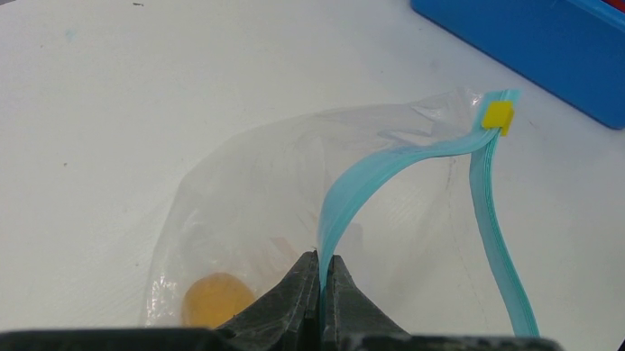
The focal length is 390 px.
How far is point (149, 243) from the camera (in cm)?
33.9
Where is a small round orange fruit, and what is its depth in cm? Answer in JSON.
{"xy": [225, 289], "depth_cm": 32.7}
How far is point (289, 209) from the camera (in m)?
0.37
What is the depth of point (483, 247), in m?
0.39
